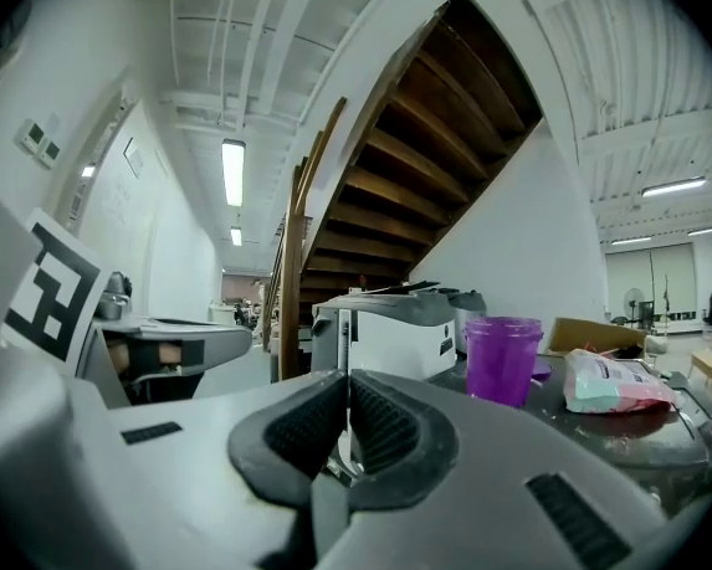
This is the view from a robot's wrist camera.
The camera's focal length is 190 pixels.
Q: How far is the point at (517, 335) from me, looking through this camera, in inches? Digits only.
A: 10.7
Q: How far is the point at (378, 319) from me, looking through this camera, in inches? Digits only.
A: 27.3
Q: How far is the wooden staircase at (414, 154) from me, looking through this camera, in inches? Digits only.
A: 41.8
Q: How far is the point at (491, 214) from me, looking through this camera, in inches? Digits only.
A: 52.3
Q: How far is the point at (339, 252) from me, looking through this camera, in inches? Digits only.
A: 66.7
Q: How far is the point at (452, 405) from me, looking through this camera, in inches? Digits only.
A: 2.5
